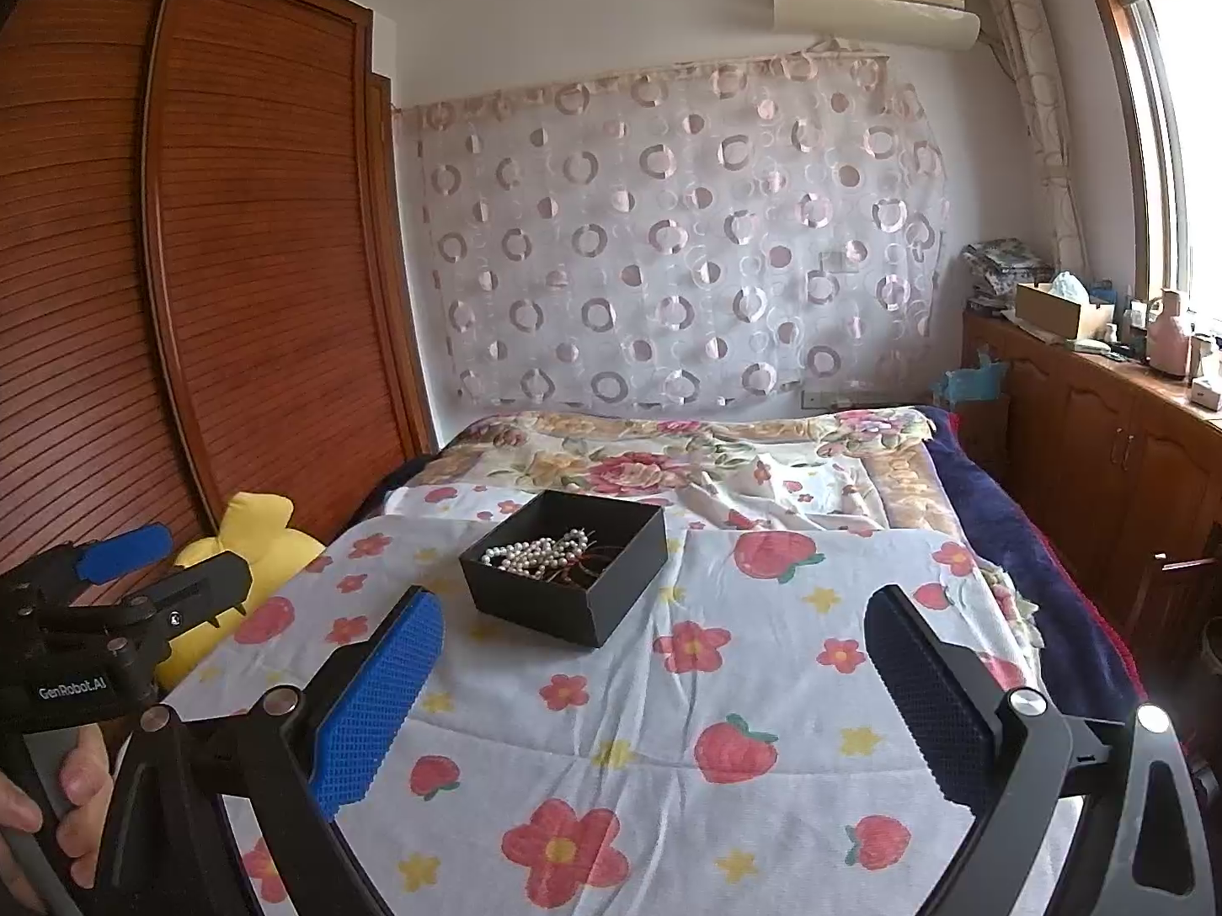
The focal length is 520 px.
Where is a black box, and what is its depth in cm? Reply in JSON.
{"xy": [574, 615], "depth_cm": 35.3}
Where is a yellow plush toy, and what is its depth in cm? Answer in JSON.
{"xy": [252, 531], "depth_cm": 61.2}
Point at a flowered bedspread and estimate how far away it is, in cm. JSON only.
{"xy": [710, 793], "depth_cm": 24.2}
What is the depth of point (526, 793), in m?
0.247
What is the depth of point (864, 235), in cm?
186.5
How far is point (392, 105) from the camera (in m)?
1.841
